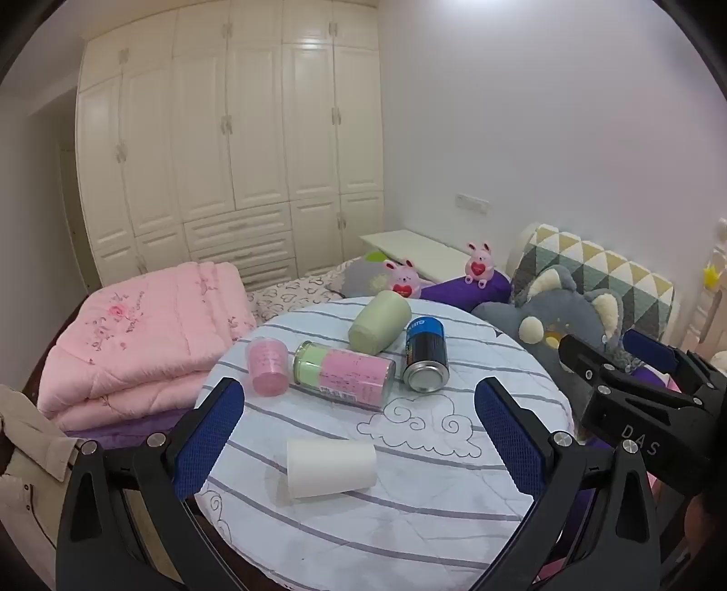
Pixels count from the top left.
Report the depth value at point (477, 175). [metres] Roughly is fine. 1.32 metres
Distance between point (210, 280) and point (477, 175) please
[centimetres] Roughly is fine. 150 centimetres
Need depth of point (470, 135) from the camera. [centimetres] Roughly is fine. 125 centimetres
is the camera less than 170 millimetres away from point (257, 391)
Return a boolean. false
